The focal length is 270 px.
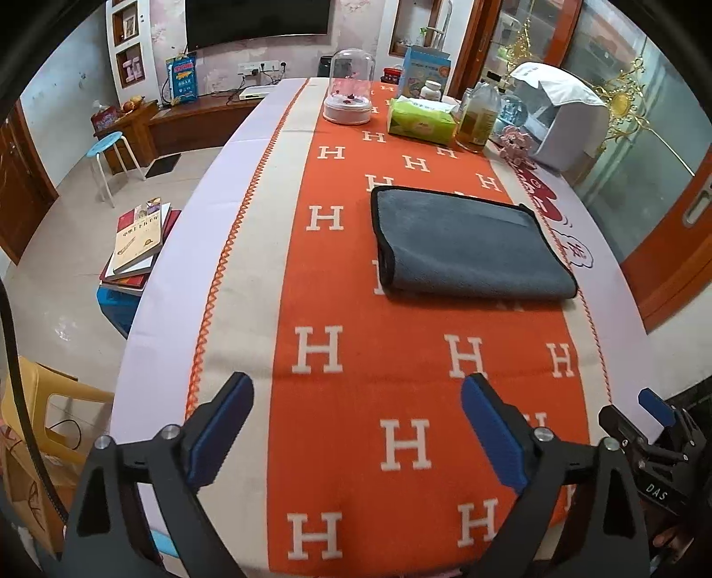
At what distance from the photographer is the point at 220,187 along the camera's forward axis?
0.357 metres

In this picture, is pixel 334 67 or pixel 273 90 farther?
pixel 273 90

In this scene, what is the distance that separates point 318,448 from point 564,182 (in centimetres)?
86.4

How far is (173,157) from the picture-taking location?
5.381ft

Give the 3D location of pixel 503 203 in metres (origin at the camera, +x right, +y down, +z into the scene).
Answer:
(0.254, -0.166, 0.396)

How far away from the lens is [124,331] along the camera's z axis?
61.2 cm

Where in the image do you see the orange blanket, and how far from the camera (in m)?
(356, 445), 0.211 m

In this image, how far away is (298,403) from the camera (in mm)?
224

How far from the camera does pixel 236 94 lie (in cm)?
152.3

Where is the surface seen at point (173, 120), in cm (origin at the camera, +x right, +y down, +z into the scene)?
(-139.4, -138.8, 141.0)

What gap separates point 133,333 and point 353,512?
288 mm

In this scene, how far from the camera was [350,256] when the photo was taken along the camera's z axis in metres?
0.312

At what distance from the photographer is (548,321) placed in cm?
30.0

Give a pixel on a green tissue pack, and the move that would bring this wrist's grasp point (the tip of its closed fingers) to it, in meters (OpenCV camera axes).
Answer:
[421, 122], offset (0.135, -0.396, 0.328)

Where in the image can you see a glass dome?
(349, 89)

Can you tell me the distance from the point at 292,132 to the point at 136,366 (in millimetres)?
484

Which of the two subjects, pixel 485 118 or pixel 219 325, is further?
pixel 485 118

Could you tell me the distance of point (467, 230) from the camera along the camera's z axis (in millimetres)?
348

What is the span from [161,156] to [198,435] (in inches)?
101.30

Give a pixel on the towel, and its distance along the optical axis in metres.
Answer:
(467, 249), 0.323 metres

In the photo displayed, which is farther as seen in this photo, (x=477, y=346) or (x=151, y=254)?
(x=151, y=254)
